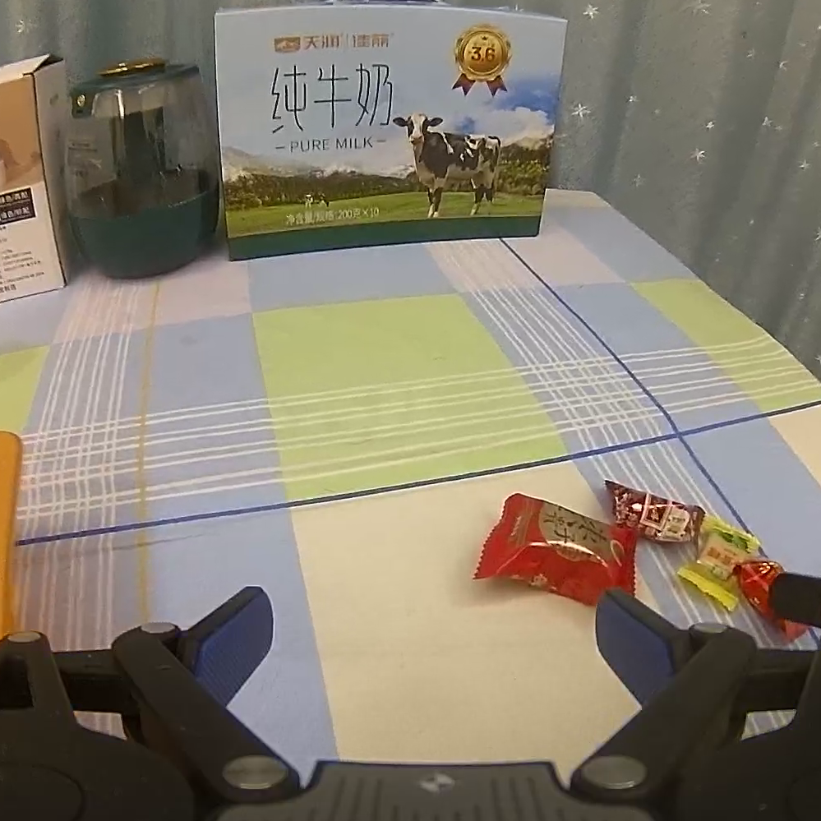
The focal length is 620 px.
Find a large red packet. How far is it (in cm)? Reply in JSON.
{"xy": [555, 549], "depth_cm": 24.4}
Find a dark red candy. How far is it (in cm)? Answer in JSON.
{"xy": [653, 510], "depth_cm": 27.9}
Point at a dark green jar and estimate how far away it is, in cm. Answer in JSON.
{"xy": [144, 179], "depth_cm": 39.1}
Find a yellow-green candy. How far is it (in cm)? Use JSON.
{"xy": [719, 557], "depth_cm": 26.4}
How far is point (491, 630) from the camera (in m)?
0.244
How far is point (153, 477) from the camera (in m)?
0.287
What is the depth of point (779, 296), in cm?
99.7
